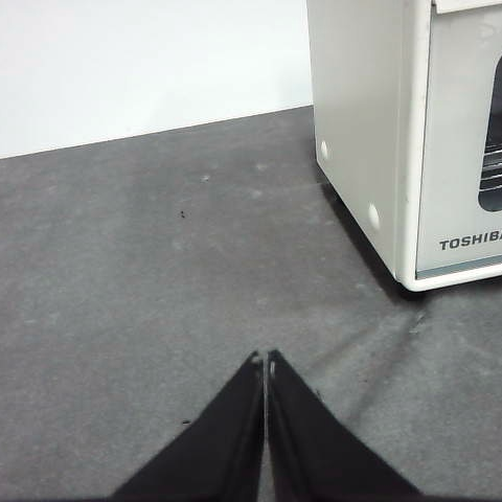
What's the along-axis gap between the gripper tips and the oven @ <363, 136>? (Unit: cm) No need to be exact.
20 cm
what correction lines the end effector up with the oven @ <363, 136>? horizontal and vertical
(Unit: cm) No need to be exact.
right by 6 cm / up by 3 cm
